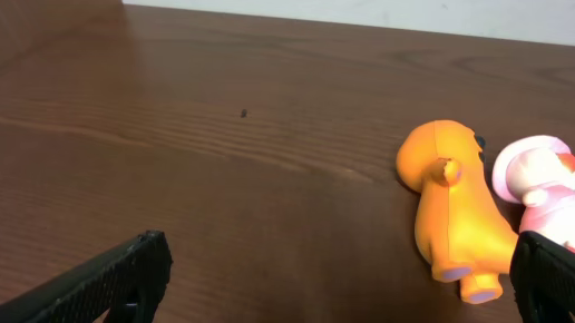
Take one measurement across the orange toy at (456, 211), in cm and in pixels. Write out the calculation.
Actual size ≈ 13.3 cm
Endpoints: (425, 124), (488, 300)
Apparent size = √((488 - 425)² + (300 - 124)²) = 187 px
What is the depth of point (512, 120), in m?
0.402
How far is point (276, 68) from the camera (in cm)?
48.9
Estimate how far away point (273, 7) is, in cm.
62.3
